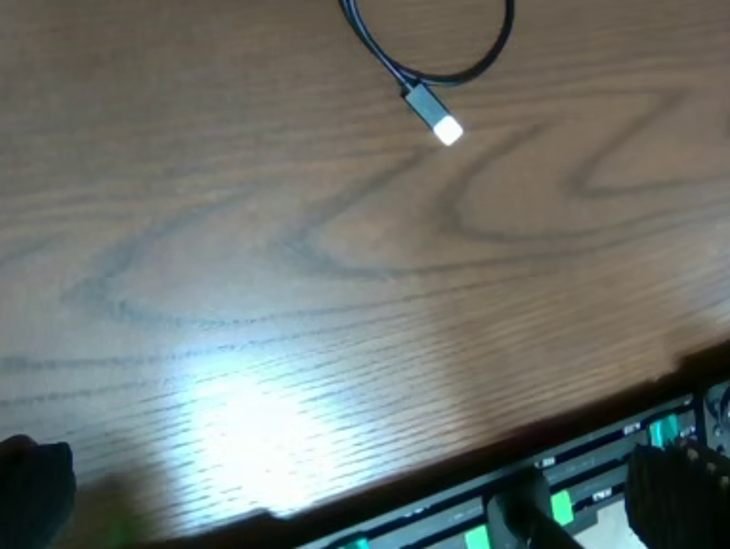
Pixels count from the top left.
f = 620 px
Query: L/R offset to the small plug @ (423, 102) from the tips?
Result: 4.0 centimeters to the right.
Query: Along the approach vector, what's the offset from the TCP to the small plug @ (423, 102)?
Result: 29.7 centimeters.
